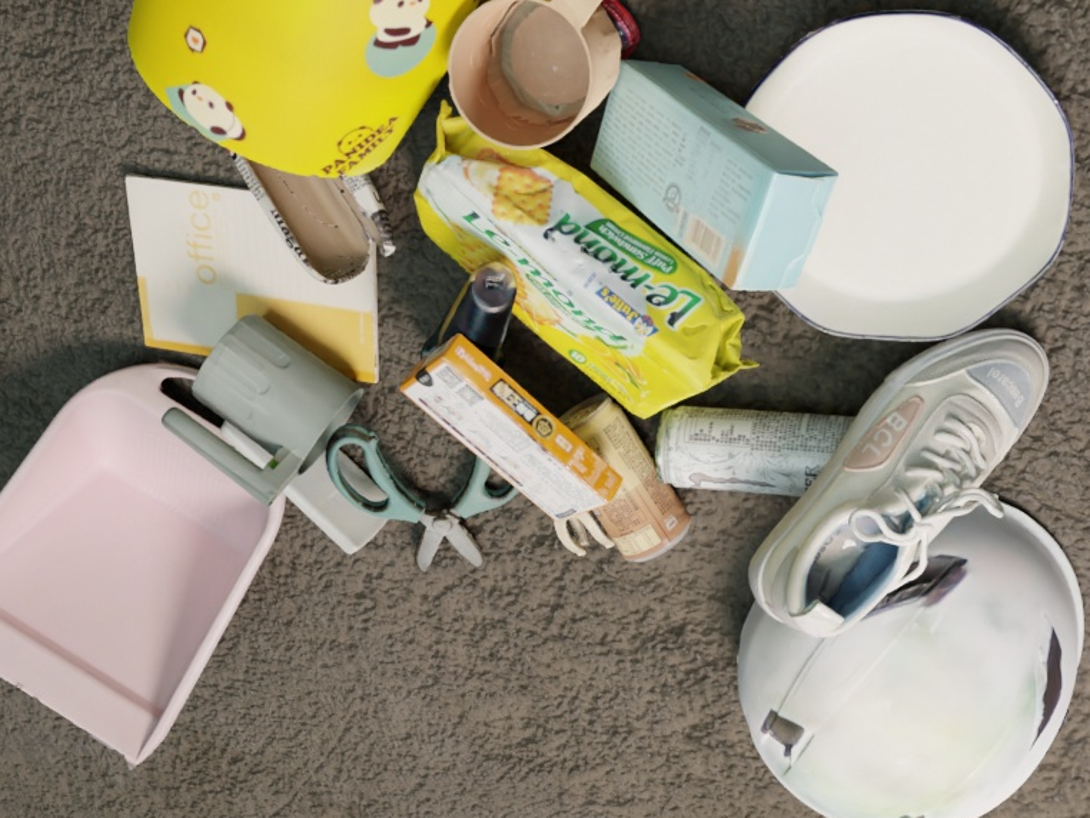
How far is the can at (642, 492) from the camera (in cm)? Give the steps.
Edge pixels: (570, 409), (661, 556)
Physical size ≈ 12.6 cm
Size in the image = sqrt((661 - 570)^2 + (556 - 409)^2) = 173 px
Focal length ≈ 1310 px
Distance = focal length * physical size / size in the image = 1310 * 12.6 / 173 = 95.4 cm
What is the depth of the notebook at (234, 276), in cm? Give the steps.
Edge pixels: (133, 257), (378, 298)
Physical size ≈ 19.2 cm
Size in the image = sqrt((378 - 133)^2 + (298 - 257)^2) = 248 px
Distance = focal length * physical size / size in the image = 1310 * 19.2 / 248 = 101.4 cm
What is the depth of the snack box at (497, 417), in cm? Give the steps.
Edge pixels: (425, 358), (599, 506)
Physical size ≈ 15.7 cm
Size in the image = sqrt((599 - 425)^2 + (506 - 358)^2) = 228 px
Distance = focal length * physical size / size in the image = 1310 * 15.7 / 228 = 90.2 cm
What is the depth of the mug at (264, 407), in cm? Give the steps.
Edge pixels: (306, 349), (215, 467)
Physical size ≈ 11.2 cm
Size in the image = sqrt((306 - 215)^2 + (467 - 349)^2) = 149 px
Distance = focal length * physical size / size in the image = 1310 * 11.2 / 149 = 98.5 cm
